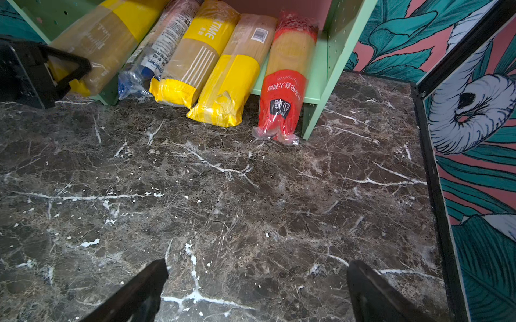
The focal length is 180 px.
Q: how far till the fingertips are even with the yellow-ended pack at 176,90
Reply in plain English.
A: To be level with the yellow-ended pack at 176,90, the gripper must still advance 0.237 metres.
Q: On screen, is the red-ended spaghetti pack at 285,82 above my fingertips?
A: Yes.
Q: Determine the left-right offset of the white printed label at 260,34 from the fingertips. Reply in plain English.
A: The side-to-side move that centers the gripper on the white printed label at 260,34 is 0.014 metres right.
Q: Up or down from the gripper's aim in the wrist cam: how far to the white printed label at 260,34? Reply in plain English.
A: In the wrist camera image, the vertical offset of the white printed label at 260,34 from the gripper's pointing line is 0.143 metres up.
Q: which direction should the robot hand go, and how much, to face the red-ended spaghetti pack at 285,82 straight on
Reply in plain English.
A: The planar move that aligns the end effector with the red-ended spaghetti pack at 285,82 is 0.048 metres right and 0.071 metres up.
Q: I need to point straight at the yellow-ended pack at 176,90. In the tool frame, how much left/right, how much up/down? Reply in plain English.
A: The in-plane displacement from the gripper axis to the yellow-ended pack at 176,90 amounts to 0.118 metres left and 0.061 metres up.
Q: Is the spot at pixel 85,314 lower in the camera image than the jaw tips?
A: Yes.
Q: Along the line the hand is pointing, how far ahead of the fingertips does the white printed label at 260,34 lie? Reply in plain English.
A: Along the tool axis, the white printed label at 260,34 sits beyond the tool tip by 0.350 metres.
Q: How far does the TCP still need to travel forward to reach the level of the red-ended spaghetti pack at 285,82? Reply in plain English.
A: Depth-wise, along the approach, the red-ended spaghetti pack at 285,82 lies in front of the fingers by 0.229 metres.
